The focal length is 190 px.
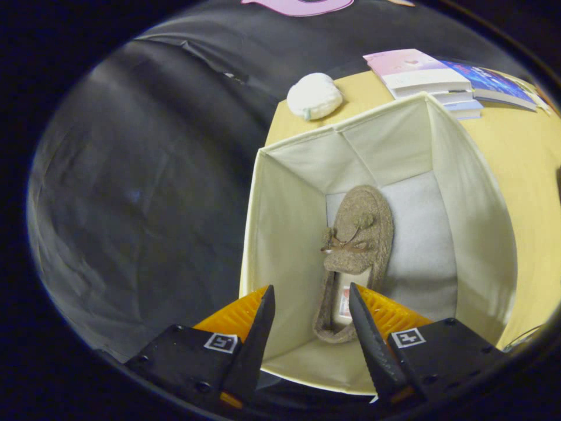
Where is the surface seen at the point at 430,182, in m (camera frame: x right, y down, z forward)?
(0.208, -0.049, 0.206)

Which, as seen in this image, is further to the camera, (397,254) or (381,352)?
(397,254)

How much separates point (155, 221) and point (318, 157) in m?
0.426

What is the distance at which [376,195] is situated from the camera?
21.5 cm

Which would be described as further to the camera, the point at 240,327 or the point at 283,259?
the point at 283,259

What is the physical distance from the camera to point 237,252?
1.874 ft

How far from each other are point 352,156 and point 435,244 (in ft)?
0.553

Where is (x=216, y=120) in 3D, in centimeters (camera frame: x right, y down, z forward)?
(-22.6, -34.0, 55.1)

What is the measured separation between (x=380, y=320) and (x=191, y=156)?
57.0 cm

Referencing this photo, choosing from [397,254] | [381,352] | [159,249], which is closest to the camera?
[381,352]

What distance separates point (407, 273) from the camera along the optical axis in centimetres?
19.6

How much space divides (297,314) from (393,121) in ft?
0.861

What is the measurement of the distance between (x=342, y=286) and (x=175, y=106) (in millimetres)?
662

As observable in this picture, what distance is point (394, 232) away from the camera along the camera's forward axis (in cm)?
22.9

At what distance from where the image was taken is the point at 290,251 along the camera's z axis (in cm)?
21.2

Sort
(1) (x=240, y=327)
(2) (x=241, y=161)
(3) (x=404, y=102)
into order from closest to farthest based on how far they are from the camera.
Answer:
(1) (x=240, y=327), (3) (x=404, y=102), (2) (x=241, y=161)

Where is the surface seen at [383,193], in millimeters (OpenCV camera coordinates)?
(153, -31, 259)

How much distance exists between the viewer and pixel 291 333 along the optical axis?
0.180m

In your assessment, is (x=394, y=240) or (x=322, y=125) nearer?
(x=394, y=240)

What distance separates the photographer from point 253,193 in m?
0.190

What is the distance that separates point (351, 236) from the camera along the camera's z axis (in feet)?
0.723

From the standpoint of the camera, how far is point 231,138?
1.968 ft

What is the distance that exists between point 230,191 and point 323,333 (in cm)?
50.6
